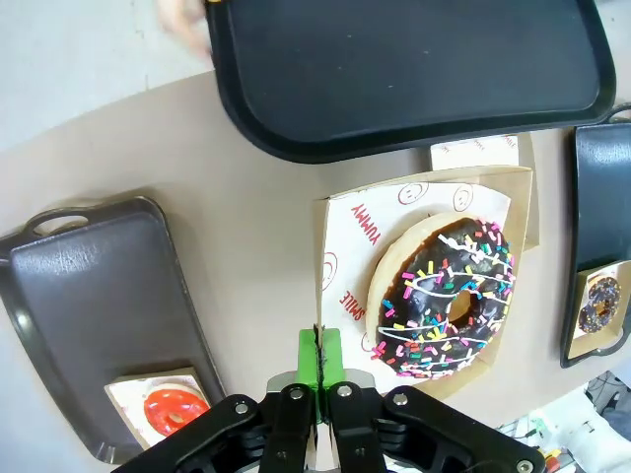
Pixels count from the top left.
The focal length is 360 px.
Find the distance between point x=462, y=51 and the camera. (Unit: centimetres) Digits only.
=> 21.2
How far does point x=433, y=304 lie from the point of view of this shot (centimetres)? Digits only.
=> 14.9
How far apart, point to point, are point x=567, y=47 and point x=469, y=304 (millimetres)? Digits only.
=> 244
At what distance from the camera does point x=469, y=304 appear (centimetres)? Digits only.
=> 16.0
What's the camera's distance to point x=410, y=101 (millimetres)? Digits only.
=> 219
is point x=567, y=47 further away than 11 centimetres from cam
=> Yes
